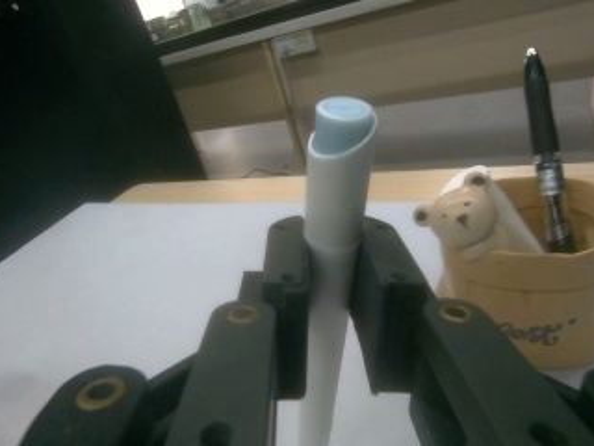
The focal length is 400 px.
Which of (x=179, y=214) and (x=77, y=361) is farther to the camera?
(x=179, y=214)

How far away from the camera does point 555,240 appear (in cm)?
19.8

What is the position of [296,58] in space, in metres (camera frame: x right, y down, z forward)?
(-0.004, -0.665, 1.630)

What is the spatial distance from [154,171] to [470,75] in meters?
1.186

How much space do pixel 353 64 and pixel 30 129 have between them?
1120 mm

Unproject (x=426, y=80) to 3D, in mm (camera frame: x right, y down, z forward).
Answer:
(481, -531, 1508)

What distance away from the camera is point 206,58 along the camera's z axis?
1.783 metres

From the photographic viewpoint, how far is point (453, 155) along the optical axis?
5.888 feet

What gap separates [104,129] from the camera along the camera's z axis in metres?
1.390

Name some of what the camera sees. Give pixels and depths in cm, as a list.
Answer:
- white marker (333, 242): 8.8 cm
- black pen (544, 147): 19.8 cm
- bear-headed pen (461, 218): 16.9 cm
- white table (130, 270): 41.8 cm
- tan pen cup (550, 279): 17.1 cm

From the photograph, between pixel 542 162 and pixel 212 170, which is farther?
pixel 212 170

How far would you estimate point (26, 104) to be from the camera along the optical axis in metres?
1.109

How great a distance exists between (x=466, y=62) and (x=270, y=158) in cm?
122.0

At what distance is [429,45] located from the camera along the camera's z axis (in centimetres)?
142.8

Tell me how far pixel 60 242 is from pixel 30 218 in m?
0.647

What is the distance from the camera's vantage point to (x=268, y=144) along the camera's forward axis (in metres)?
2.584

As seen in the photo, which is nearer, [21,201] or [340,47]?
[21,201]

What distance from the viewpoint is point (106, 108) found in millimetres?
1387
